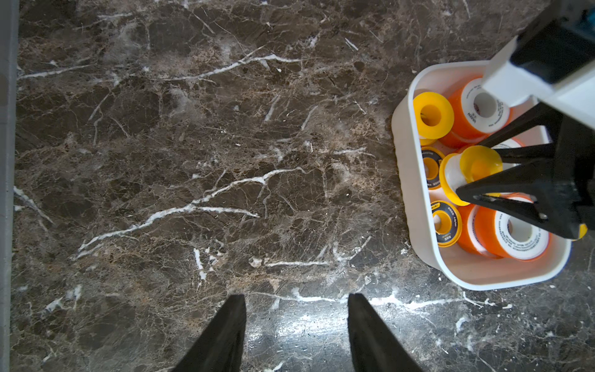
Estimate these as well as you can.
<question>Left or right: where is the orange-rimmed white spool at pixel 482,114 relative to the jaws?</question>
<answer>right</answer>
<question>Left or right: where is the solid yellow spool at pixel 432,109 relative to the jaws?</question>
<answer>right</answer>
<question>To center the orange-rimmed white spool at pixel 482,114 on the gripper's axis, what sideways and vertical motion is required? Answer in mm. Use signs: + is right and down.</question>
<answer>(254, -42)</answer>
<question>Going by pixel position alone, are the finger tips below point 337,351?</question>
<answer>no</answer>
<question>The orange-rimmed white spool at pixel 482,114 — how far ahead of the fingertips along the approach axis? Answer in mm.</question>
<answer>230</answer>
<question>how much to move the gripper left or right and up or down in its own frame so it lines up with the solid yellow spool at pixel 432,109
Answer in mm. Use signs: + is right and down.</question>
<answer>(180, -49)</answer>
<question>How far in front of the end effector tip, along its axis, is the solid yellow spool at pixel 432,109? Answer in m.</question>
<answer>0.223</answer>
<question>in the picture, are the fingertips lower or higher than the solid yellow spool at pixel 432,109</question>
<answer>lower</answer>
